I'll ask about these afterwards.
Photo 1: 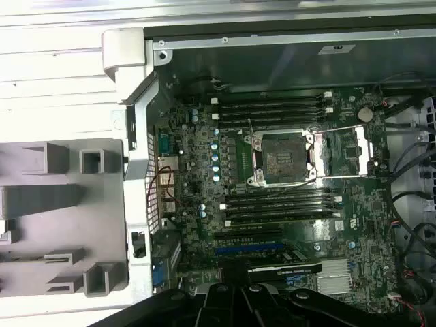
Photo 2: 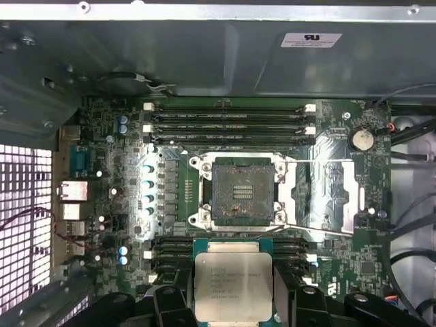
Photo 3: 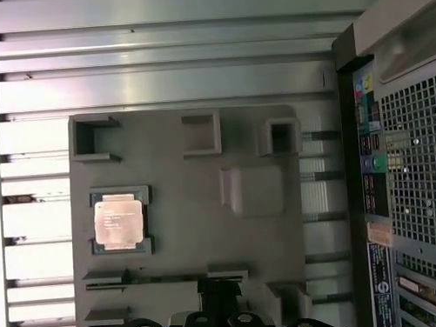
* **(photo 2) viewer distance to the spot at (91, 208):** 0.254 m.
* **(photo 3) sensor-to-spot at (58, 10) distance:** 0.328 m.
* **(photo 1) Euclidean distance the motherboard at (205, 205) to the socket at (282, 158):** 0.120 m.
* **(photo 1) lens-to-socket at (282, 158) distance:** 0.358 m.
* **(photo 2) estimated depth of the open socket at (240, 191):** 0.257 m.
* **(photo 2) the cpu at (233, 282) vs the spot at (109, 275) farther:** The spot at (109, 275).
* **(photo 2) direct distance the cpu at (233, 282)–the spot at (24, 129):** 0.170 m.
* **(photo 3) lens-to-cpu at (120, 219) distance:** 0.304 m.
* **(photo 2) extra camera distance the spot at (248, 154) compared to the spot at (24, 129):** 0.077 m.
